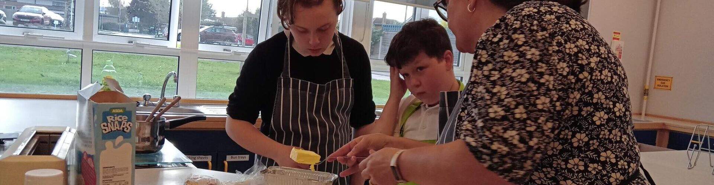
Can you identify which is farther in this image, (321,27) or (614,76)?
(321,27)

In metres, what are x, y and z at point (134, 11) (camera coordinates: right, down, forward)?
(-1.35, -0.49, 3.01)

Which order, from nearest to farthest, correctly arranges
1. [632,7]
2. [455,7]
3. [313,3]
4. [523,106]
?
[523,106]
[455,7]
[313,3]
[632,7]

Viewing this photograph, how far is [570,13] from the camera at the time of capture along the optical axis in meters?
0.75

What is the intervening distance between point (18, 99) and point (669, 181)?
121 inches

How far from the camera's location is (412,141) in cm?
141

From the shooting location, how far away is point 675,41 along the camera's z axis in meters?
3.83

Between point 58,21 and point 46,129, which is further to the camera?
point 58,21

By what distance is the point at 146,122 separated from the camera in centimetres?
139

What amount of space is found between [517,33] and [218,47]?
9.25 ft

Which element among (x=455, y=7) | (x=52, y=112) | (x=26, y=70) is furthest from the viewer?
(x=26, y=70)

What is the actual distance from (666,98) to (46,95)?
4.34 metres

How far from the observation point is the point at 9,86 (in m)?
2.80

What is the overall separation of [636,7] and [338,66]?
10.7ft

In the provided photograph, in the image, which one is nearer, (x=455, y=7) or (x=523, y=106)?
(x=523, y=106)

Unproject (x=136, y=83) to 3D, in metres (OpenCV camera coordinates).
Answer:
(-1.37, -0.06, 3.08)

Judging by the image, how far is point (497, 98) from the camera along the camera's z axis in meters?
0.68

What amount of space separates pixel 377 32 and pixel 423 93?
83.1 inches

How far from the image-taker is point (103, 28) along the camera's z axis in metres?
2.97

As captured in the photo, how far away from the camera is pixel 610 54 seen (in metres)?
0.78

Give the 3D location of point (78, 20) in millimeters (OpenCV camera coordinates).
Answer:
(-1629, -419, 2906)

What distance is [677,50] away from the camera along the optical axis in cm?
381

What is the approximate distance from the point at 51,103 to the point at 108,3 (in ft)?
2.26
